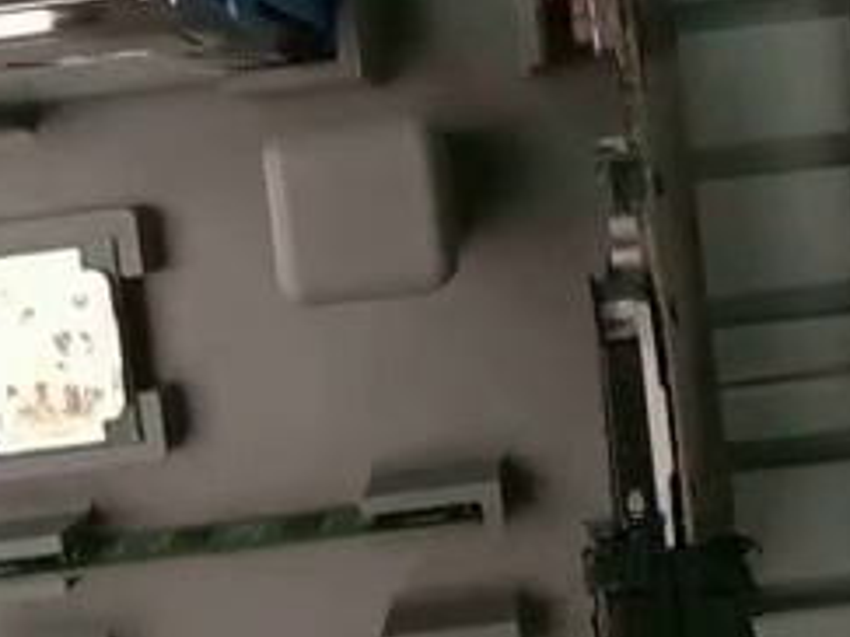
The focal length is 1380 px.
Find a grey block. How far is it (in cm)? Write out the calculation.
Pixel: (358, 194)
Edges: (270, 222), (444, 201)
Apparent size = √((444 − 270)² + (222 − 201)²) = 175 px
Real size ≈ 2.9 cm
Distance = focal length × real size / apparent size = 1380 × 2.9 / 175 = 22.9 cm
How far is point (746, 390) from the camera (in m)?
0.37
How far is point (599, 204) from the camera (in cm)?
36.5
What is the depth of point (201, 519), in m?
0.36
